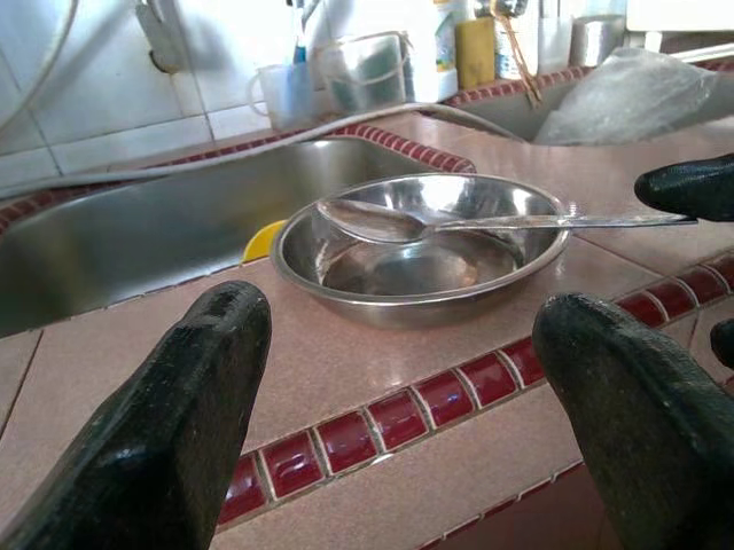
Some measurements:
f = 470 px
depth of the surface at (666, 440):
6.2 cm
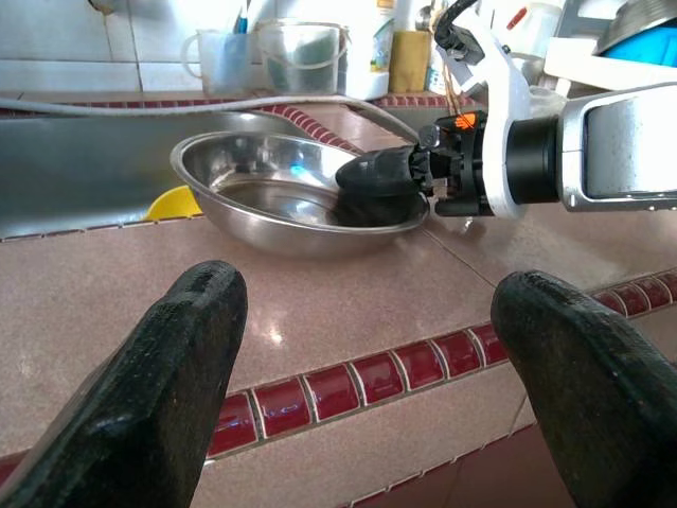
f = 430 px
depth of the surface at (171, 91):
59.3 cm
